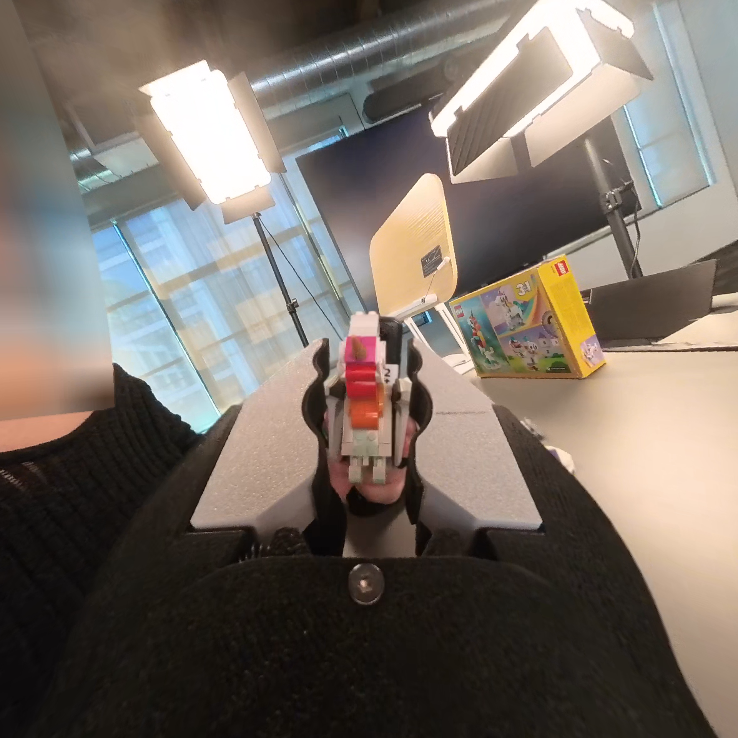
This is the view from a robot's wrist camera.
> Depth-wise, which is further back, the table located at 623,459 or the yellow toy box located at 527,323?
The yellow toy box
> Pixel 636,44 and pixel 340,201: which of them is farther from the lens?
Pixel 636,44
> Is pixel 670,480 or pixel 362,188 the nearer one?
Pixel 670,480
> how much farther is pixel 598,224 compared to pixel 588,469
Approximately 151 centimetres
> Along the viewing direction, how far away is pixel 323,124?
Approximately 283 centimetres
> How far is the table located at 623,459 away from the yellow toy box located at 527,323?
Approximately 21 centimetres
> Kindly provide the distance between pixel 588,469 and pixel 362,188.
Approximately 167 centimetres
